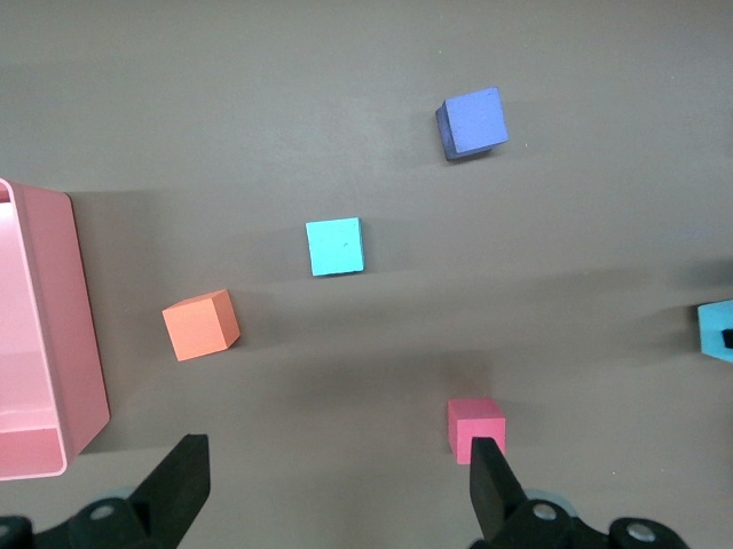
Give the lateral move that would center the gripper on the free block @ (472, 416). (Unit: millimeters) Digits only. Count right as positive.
+134

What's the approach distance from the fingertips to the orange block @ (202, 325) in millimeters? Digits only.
338

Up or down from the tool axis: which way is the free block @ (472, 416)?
down

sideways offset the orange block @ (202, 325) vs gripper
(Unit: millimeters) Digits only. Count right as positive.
-181

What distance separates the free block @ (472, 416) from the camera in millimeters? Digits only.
539

